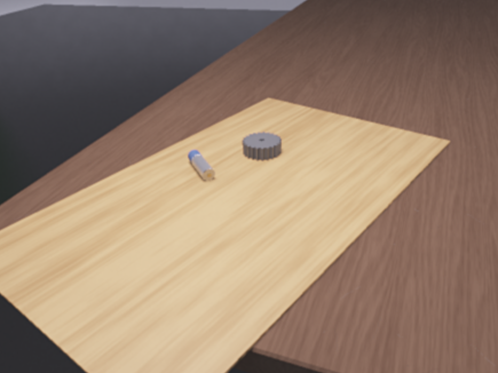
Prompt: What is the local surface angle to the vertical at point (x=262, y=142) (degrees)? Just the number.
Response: 89

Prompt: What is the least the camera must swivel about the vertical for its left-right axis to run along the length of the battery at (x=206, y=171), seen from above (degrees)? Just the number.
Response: 66

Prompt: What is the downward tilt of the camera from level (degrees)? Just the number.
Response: 31

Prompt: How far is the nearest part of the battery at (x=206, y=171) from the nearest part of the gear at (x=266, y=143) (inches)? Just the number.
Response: 2

